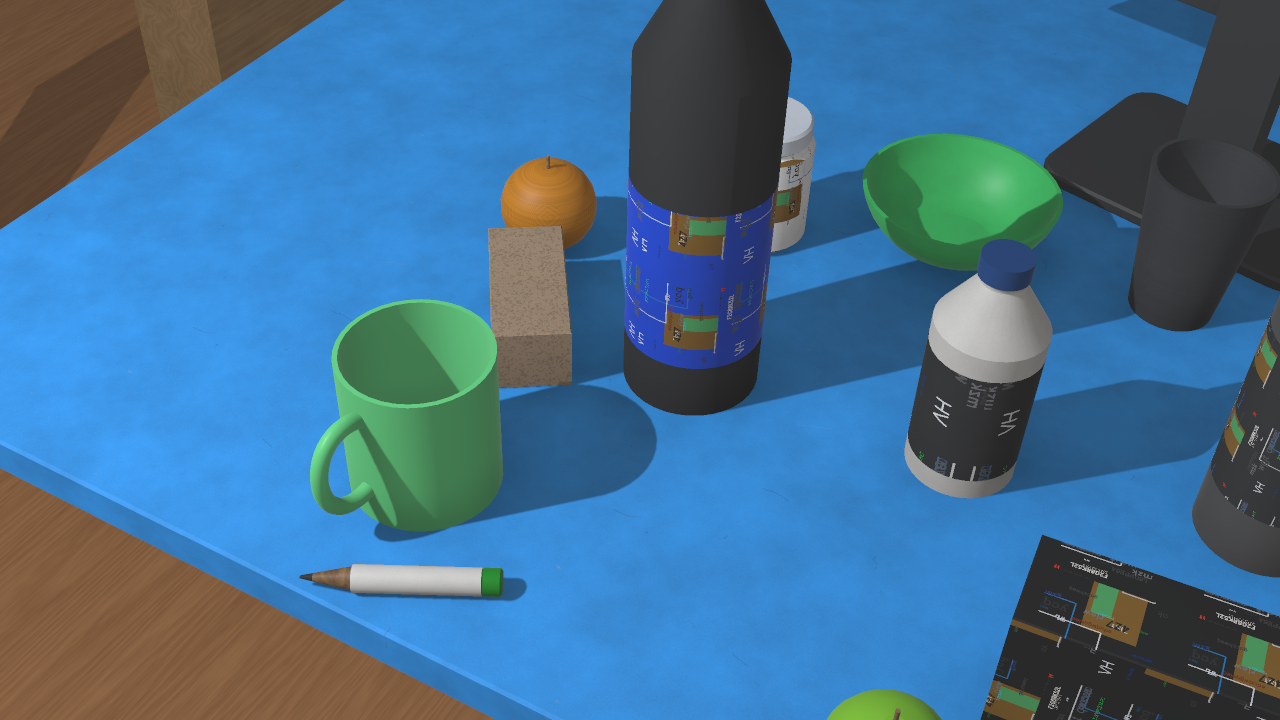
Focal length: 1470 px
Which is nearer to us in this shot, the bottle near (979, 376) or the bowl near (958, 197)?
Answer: the bottle
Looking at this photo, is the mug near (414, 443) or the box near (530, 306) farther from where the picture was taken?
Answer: the box
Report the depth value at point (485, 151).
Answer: around 114.1 centimeters
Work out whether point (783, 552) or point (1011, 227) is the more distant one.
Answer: point (1011, 227)
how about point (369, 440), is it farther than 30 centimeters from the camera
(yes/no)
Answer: yes
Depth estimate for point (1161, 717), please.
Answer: around 68.2 centimeters
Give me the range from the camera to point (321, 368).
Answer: around 95.0 centimeters
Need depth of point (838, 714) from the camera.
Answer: around 70.2 centimeters
